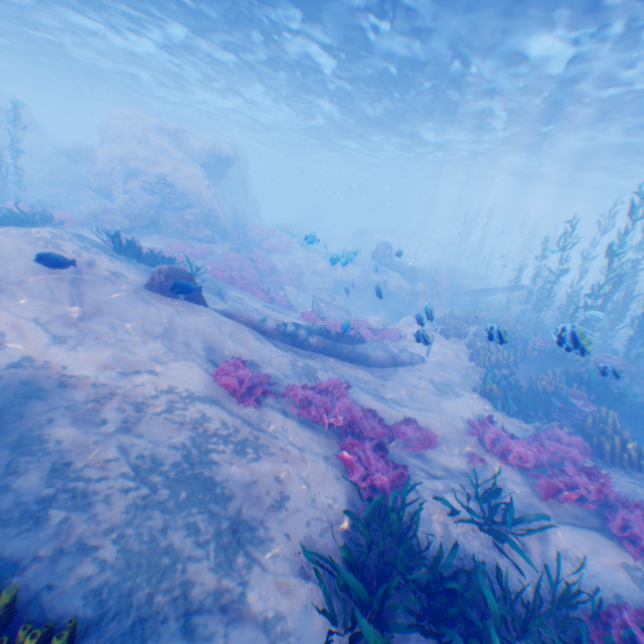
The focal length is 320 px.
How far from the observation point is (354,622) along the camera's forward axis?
4.16 m

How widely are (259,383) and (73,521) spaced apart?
4117 mm

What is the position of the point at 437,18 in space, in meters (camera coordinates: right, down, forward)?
(4.45, -11.71, 12.43)

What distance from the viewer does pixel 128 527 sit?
4.61 meters

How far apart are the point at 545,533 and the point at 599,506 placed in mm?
1334

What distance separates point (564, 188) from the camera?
135ft

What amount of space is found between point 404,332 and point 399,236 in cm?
3629

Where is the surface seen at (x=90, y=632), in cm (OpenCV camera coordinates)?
(-261, 349, 362)

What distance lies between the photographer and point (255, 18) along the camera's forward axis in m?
14.8

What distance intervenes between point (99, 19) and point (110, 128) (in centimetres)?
818

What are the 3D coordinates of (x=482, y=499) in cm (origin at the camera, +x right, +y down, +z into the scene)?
(343, 379, 688)

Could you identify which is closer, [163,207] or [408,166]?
[163,207]

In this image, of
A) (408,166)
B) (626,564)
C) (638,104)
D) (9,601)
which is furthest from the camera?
(408,166)

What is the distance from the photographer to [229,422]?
271 inches

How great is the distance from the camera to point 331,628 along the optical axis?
414cm

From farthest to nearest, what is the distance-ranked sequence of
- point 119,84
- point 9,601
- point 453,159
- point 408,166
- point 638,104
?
point 408,166 → point 453,159 → point 119,84 → point 638,104 → point 9,601

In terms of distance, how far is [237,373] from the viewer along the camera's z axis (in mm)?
7738

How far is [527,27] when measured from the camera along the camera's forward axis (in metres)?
12.0

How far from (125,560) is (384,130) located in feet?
111

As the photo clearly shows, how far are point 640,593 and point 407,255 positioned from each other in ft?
130

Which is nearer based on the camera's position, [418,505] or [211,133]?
[418,505]

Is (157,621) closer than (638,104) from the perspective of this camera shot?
Yes

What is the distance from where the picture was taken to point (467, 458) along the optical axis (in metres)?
8.14
